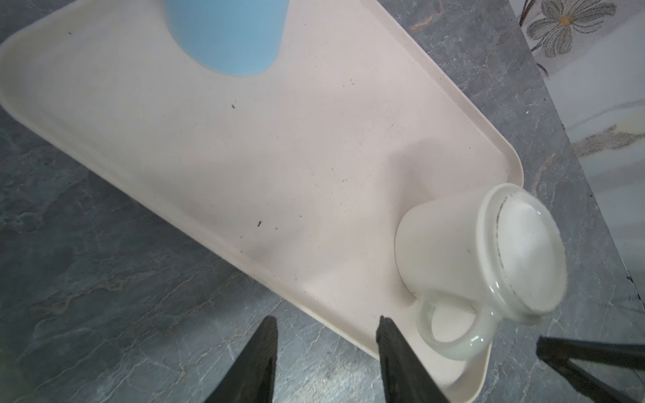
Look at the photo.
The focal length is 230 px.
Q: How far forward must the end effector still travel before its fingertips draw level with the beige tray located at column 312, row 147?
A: Measured along the approach axis, the fingertips are short of the beige tray located at column 312, row 147 by 4.7 inches.
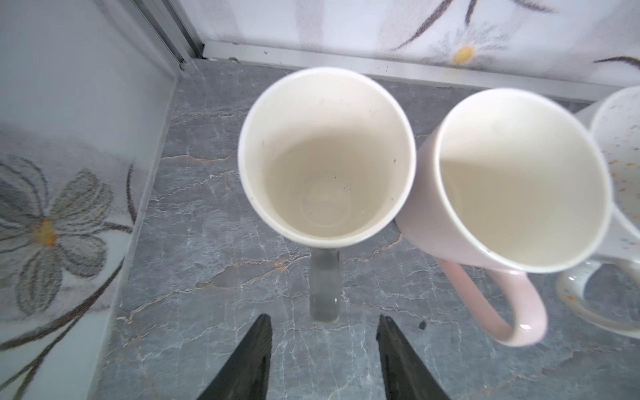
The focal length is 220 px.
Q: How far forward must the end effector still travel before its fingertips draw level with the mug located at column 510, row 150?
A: Measured along the approach axis, the fingertips are short of the mug located at column 510, row 150 by 2.4 inches.
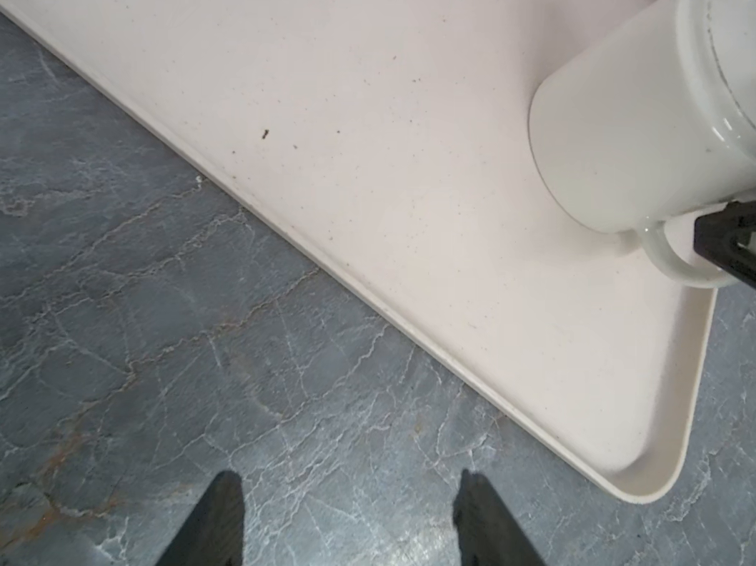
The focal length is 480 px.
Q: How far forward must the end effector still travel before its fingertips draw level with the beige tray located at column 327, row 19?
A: Measured along the approach axis, the fingertips are short of the beige tray located at column 327, row 19 by 6.1 inches.
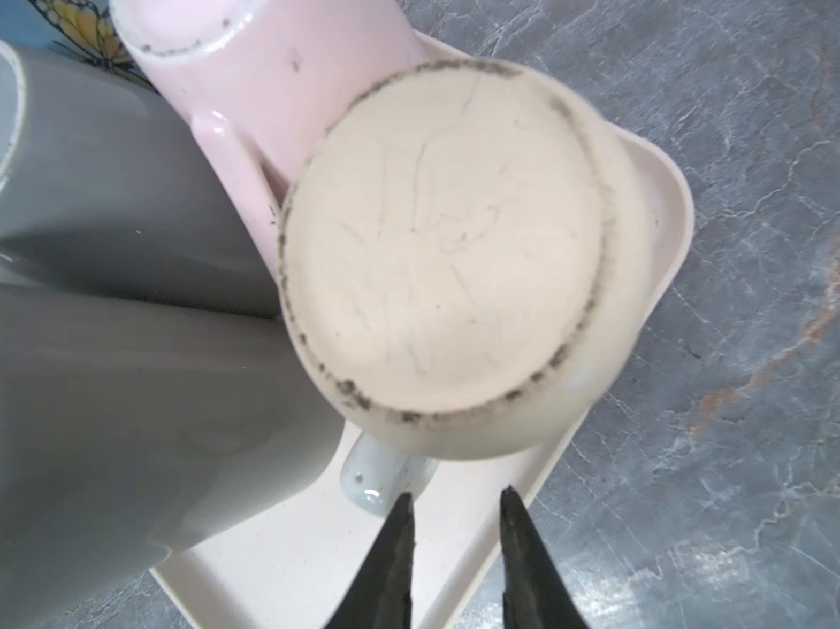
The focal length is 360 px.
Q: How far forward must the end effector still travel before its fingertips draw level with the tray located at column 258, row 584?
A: Measured along the approach axis, the fingertips are short of the tray located at column 258, row 584 by 1.4 inches.
